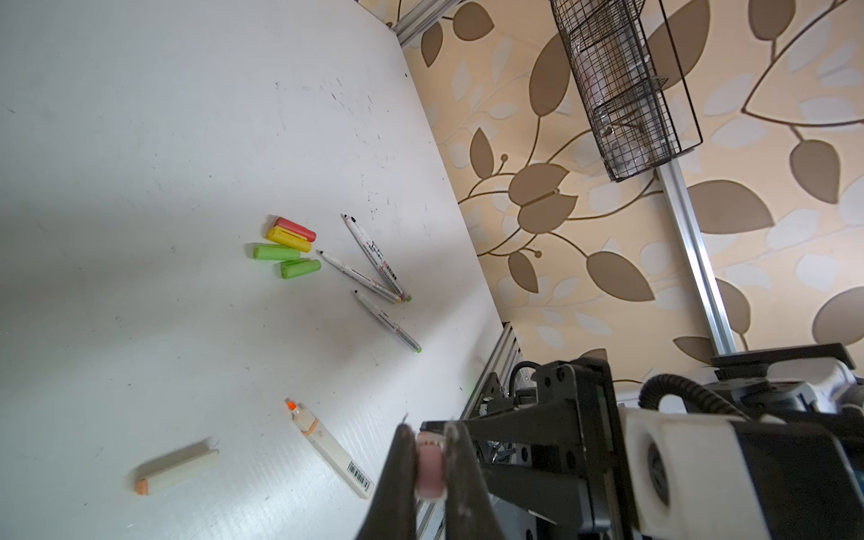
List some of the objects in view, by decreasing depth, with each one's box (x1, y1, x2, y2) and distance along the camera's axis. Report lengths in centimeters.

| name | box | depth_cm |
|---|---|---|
| white marker pen | [342, 214, 411, 302] | 39.0 |
| green marker cap | [281, 259, 321, 279] | 28.3 |
| yellow marker cap | [266, 226, 311, 252] | 28.2 |
| white marker pen | [285, 399, 374, 499] | 26.9 |
| green marker cap | [253, 244, 301, 261] | 26.6 |
| white orange-tipped marker | [135, 449, 219, 495] | 18.5 |

